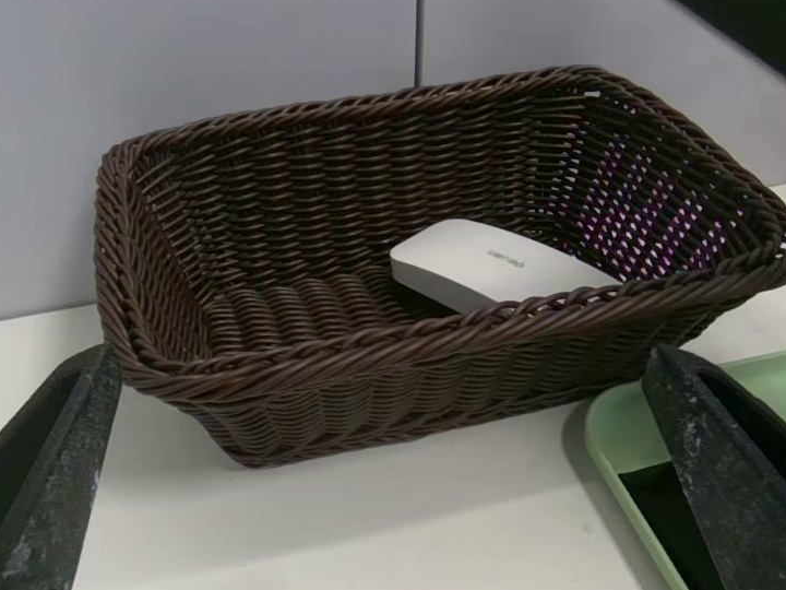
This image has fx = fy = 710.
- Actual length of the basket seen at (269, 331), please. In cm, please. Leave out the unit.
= 29.5
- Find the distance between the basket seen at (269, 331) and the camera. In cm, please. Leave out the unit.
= 40.6
